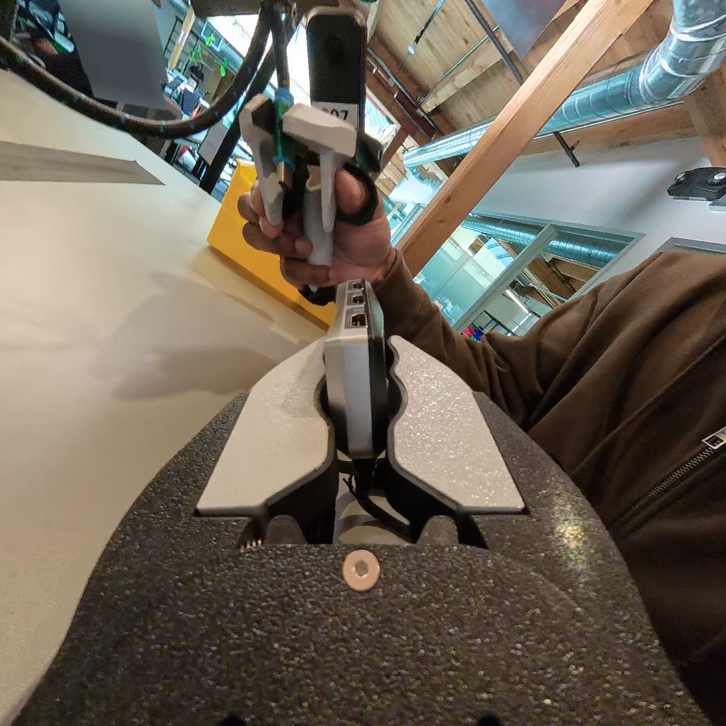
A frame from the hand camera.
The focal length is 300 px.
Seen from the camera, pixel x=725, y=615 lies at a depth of 0.21 meters.
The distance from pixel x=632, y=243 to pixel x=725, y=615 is 2.67 meters.
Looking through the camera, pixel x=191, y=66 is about 4.55 meters away.
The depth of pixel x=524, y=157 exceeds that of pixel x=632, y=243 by 1.90 meters.
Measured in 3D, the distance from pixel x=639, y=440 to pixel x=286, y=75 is 0.37 meters.
